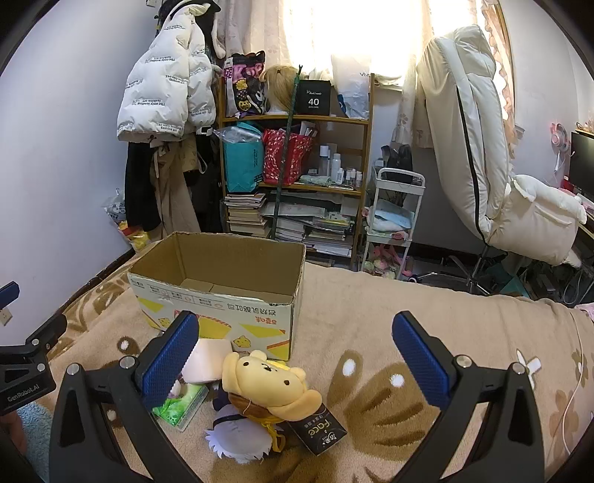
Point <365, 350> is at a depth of 31.4cm.
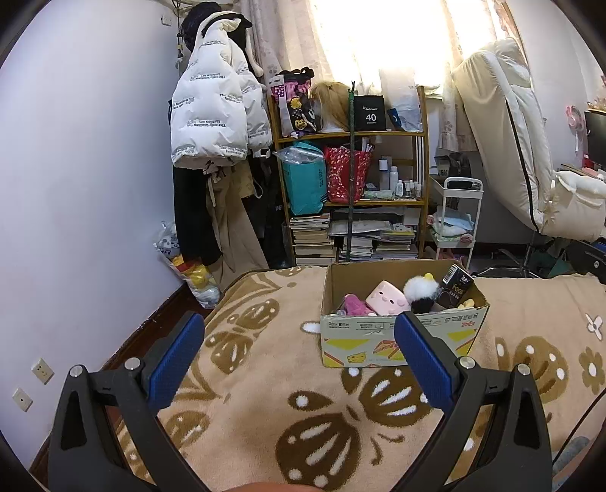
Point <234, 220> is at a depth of 107.2cm.
